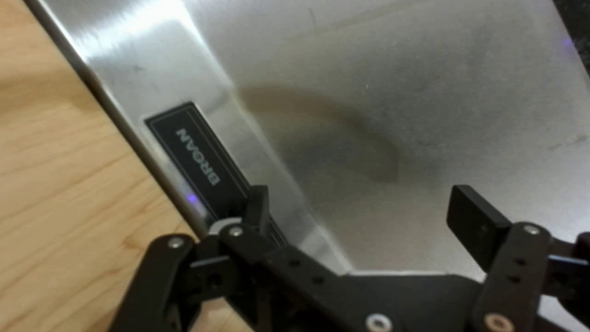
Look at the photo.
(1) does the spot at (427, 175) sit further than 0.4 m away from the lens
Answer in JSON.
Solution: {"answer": false}
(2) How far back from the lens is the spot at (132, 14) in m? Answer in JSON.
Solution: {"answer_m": 0.154}
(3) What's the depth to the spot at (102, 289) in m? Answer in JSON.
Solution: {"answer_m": 0.111}
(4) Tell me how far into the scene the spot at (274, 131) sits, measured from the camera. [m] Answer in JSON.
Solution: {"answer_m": 0.189}
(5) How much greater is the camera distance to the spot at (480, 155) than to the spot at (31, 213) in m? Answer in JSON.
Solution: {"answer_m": 0.072}
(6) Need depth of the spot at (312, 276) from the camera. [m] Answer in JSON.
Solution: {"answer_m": 0.086}
